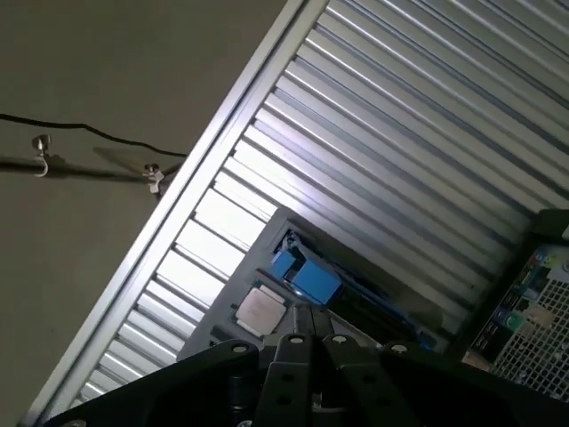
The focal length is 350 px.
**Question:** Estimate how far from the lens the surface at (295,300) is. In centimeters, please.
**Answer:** 36.2 centimeters.

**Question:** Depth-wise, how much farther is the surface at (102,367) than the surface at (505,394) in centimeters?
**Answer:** 30.2 centimeters.

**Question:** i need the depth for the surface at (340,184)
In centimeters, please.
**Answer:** 37.4 centimeters.

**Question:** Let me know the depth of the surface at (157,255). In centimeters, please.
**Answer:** 37.7 centimeters.

